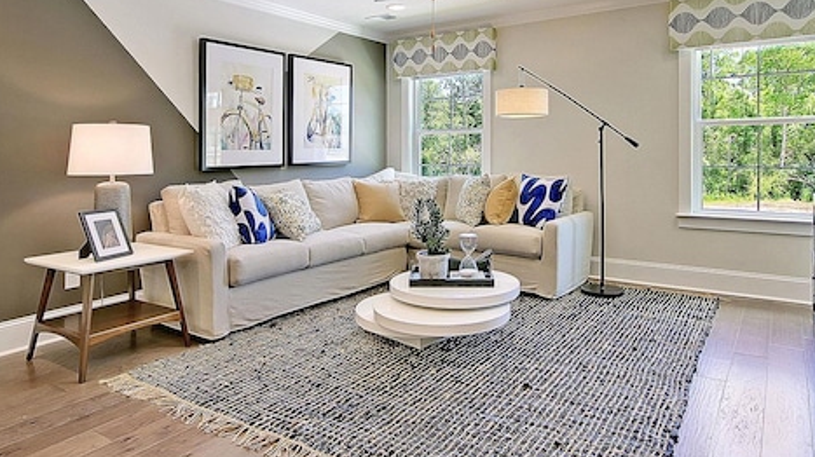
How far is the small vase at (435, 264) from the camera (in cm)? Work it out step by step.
Endpoints: (416, 264), (449, 264)
True size ≈ 19.3 cm
Size in the image = 449 − 416 = 33 px
Focal length ≈ 550 px
Distance = focal length × true size ÷ size in the image = 550 × 19.3 ÷ 33 = 321.7 cm
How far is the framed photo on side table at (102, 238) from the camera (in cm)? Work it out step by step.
Endpoints: (80, 253), (131, 253)
True size ≈ 28.7 cm
Size in the image = 131 − 80 = 51 px
Distance = focal length × true size ÷ size in the image = 550 × 28.7 ÷ 51 = 309.5 cm
